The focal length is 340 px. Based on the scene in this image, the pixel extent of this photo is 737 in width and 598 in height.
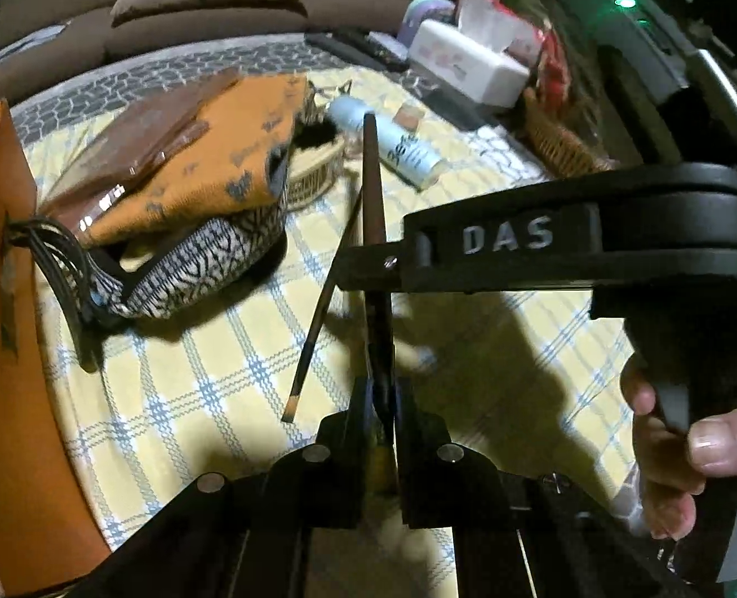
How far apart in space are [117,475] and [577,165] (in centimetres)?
48.7

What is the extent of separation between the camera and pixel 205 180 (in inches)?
5.00

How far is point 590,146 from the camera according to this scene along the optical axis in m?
0.326

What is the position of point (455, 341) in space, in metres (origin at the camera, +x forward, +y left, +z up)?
(0.208, -0.054, -0.027)

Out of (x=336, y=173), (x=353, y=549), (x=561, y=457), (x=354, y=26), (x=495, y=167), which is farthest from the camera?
(x=354, y=26)

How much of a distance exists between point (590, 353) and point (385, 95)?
362mm

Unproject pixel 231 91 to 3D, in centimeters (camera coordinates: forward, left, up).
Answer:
(22.5, 11.2, 16.8)

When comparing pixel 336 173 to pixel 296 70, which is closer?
pixel 336 173

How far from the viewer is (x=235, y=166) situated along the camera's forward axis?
0.126m

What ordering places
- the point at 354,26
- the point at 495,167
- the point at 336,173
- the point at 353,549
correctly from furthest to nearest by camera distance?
the point at 354,26 > the point at 495,167 > the point at 336,173 > the point at 353,549

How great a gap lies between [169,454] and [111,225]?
0.115 m

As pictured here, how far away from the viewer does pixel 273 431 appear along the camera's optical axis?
0.154m

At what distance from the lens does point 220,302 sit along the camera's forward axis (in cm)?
18.2

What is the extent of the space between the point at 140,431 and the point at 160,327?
5.9 cm

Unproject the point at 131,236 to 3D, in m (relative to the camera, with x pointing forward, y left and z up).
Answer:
(0.139, 0.118, 0.031)

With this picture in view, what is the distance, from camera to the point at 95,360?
0.461ft

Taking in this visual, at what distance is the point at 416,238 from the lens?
91mm

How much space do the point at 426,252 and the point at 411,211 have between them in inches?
7.15

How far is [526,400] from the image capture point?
0.196m

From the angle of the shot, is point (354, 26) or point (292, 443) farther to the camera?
point (354, 26)

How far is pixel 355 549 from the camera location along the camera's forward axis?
13.0cm

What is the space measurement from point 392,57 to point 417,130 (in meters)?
0.233
